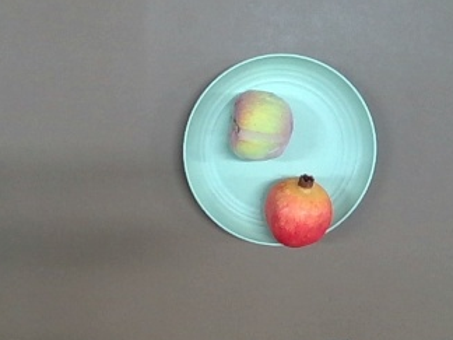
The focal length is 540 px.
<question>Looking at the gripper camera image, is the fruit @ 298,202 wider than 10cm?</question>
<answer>no</answer>
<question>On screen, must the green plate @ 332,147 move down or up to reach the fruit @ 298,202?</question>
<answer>down</answer>
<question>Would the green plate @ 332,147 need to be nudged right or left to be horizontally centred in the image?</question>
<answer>left</answer>
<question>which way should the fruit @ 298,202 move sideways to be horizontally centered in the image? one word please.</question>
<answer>left</answer>
